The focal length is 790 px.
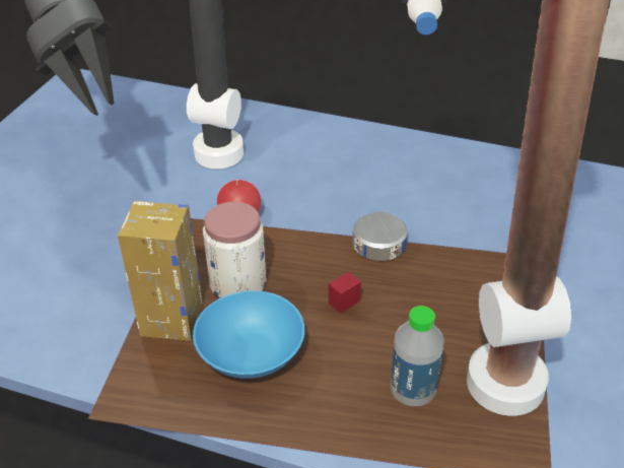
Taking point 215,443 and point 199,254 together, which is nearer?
point 215,443

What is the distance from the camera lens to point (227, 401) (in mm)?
1019

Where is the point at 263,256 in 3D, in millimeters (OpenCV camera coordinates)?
(-70, 32, 1133)

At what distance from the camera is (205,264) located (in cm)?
121.5

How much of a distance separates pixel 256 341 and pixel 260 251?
127mm

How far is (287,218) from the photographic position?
1.297 metres

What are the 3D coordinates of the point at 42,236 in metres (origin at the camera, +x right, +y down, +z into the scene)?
(-0.435, 0.003, 1.269)

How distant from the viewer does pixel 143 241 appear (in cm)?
98.1

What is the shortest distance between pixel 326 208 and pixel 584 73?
0.631 m

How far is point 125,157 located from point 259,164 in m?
0.245

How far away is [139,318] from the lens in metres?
1.079

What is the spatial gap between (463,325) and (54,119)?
89.7 centimetres

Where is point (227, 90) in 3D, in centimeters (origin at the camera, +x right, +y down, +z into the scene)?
(-14.3, -24.3, 133.8)

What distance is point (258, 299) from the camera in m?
1.110

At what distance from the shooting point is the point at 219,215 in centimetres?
110.2

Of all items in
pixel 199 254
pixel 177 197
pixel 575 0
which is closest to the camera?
pixel 575 0

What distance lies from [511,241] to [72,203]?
77.9 centimetres

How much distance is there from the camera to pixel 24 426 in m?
1.731

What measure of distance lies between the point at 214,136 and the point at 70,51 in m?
0.371

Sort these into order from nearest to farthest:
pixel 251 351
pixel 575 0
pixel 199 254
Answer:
1. pixel 575 0
2. pixel 251 351
3. pixel 199 254

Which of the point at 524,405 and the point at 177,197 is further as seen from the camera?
the point at 177,197

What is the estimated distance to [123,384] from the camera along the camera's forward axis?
1042mm
